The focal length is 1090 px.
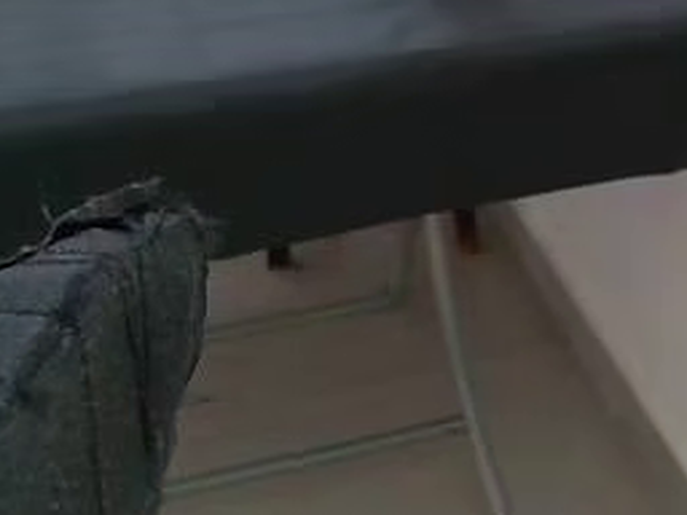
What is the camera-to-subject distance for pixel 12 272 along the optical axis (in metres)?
0.09

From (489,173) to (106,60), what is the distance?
18.8 cm

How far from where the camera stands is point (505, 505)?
108.8 centimetres

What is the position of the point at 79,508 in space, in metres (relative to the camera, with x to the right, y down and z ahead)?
(-0.018, 0.017, 0.082)

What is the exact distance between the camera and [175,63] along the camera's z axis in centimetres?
50.8

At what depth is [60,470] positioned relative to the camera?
0.08 m

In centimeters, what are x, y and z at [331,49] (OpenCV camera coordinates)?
(-0.6, -9.8, 51.4)

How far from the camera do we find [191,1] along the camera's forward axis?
1.872 feet

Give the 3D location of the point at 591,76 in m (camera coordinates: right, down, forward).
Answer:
(0.119, -0.087, 0.513)

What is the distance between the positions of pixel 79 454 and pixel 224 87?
418 mm

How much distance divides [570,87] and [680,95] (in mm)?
62

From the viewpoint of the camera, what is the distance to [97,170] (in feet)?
1.59

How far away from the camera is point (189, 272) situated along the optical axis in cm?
10.5

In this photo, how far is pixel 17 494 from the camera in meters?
0.07

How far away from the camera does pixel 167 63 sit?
20.02 inches
